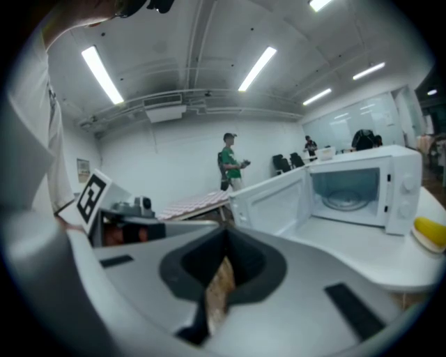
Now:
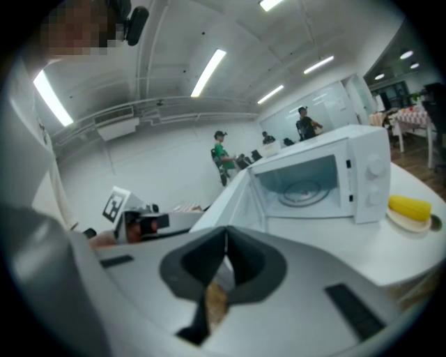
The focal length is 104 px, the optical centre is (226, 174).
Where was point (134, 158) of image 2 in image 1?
[177, 142]
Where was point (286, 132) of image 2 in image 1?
[328, 139]
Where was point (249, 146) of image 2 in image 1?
[289, 147]
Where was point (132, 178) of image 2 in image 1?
[173, 160]
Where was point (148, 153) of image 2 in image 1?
[191, 139]
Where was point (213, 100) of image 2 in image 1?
[258, 96]
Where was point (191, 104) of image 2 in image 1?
[236, 98]
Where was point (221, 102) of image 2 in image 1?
[265, 99]
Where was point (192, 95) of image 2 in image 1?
[239, 90]
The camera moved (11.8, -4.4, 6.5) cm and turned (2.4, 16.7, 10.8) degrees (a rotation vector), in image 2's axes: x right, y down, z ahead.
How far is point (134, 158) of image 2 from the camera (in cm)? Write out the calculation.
Same point in image 1: (177, 142)
Lens distortion: too large to triangulate
Depth by eye ≈ 220.4 cm
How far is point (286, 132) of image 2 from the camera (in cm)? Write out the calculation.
Same point in image 1: (328, 139)
Lens distortion: too large to triangulate
Depth by eye ≈ 459.8 cm
